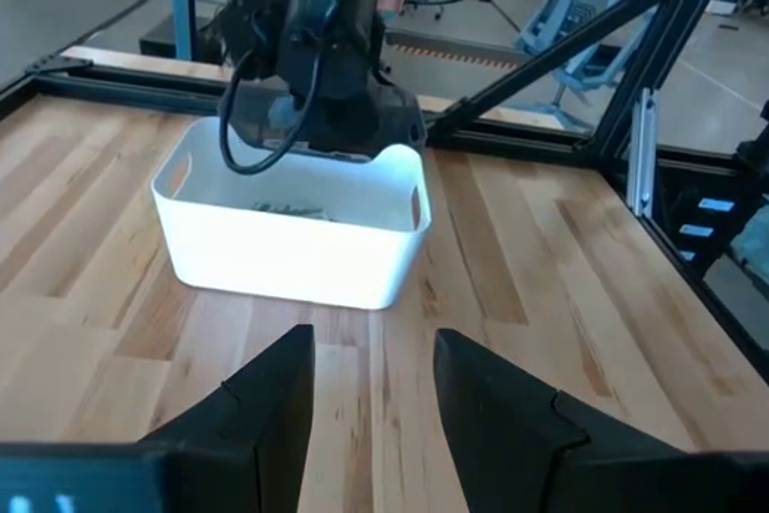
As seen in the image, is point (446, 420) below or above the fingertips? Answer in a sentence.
Point (446, 420) appears below the fingertips in the image.
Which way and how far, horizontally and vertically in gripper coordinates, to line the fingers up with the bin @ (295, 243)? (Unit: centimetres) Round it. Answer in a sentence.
Move the gripper 4 cm to the left and 4 cm down.
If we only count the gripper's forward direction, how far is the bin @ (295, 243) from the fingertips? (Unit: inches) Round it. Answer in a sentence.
Only counting the approach direction, the bin @ (295, 243) is forward of the fingertip plane by 8 in.
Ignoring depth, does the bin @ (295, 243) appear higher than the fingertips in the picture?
Yes.
